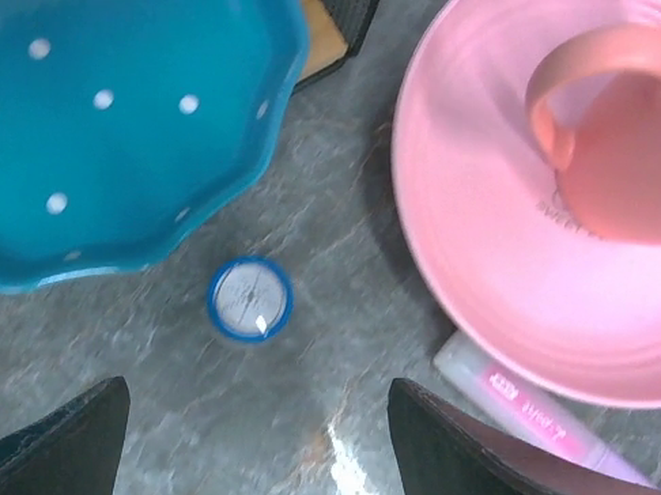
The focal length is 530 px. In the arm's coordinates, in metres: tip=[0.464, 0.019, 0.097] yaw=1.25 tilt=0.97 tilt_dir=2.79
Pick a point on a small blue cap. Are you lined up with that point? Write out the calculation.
Small blue cap: pixel (250, 298)
Where the gripper would land if lowered straight down: (251, 385)
Gap right in the image: about -0.001 m
Gap up in the image: about 0.029 m
Image right, in the arm's axes = (cos(yaw), sin(yaw)) = (cos(1.25), sin(1.25)) = (0.315, 0.949)
Image up, in the arm's axes = (-sin(yaw), cos(yaw)) = (-0.949, 0.315)
Move = gap right * image right + gap up * image up = -0.001 * (0.315, 0.949) + 0.029 * (-0.949, 0.315) = (-0.028, 0.008) m
Target = tip + move = (0.464, 0.019) + (-0.028, 0.008) = (0.436, 0.027) m
Length of the move = sqrt((-0.028)^2 + 0.008^2) = 0.029 m
Lined up (within 0.02 m)? 0.029 >= 0.02, so no
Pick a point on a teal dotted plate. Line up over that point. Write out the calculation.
Teal dotted plate: pixel (63, 125)
Where the gripper would land if lowered straight down: (251, 385)
Gap right in the image: about -0.073 m
Gap up in the image: about 0.101 m
Image right, in the arm's axes = (cos(yaw), sin(yaw)) = (cos(1.25), sin(1.25)) = (0.315, 0.949)
Image up, in the arm's axes = (-sin(yaw), cos(yaw)) = (-0.949, 0.315)
Move = gap right * image right + gap up * image up = -0.073 * (0.315, 0.949) + 0.101 * (-0.949, 0.315) = (-0.119, -0.037) m
Target = tip + move = (0.464, 0.019) + (-0.119, -0.037) = (0.345, -0.018) m
Length of the move = sqrt((-0.119)^2 + (-0.037)^2) = 0.125 m
Lined up before moving (within 0.02 m)? 0.125 >= 0.02, so no
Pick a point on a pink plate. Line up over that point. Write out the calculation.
Pink plate: pixel (484, 261)
Where the gripper would land if lowered straight down: (251, 385)
Gap right in the image: about 0.100 m
Gap up in the image: about 0.051 m
Image right, in the arm's axes = (cos(yaw), sin(yaw)) = (cos(1.25), sin(1.25)) = (0.315, 0.949)
Image up, in the arm's axes = (-sin(yaw), cos(yaw)) = (-0.949, 0.315)
Move = gap right * image right + gap up * image up = 0.100 * (0.315, 0.949) + 0.051 * (-0.949, 0.315) = (-0.017, 0.111) m
Target = tip + move = (0.464, 0.019) + (-0.017, 0.111) = (0.447, 0.130) m
Length of the move = sqrt((-0.017)^2 + 0.111^2) = 0.112 m
Lined up before moving (within 0.02 m)? 0.112 >= 0.02, so no
